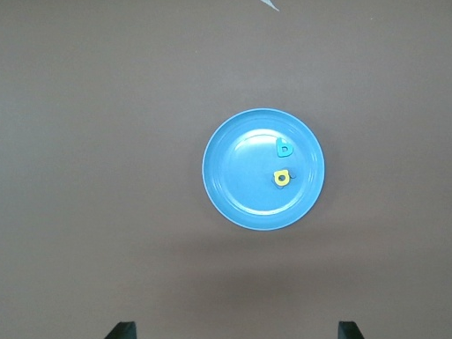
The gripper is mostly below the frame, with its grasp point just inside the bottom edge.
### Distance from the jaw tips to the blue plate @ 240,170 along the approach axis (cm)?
41.3 cm

